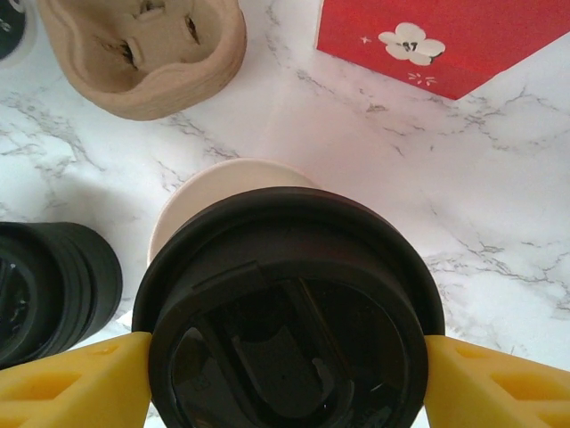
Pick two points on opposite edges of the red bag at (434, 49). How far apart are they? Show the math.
Physical size ≈ 13.3 cm
Edges: (319, 49), (538, 49)
Apparent size = 538 − 319 = 219 px
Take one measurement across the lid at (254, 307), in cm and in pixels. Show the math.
Physical size ≈ 8.3 cm
Edges: (134, 307), (441, 307)
Apparent size = 441 − 134 = 307 px
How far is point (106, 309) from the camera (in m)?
0.243
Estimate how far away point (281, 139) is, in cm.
25.5
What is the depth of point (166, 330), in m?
0.079
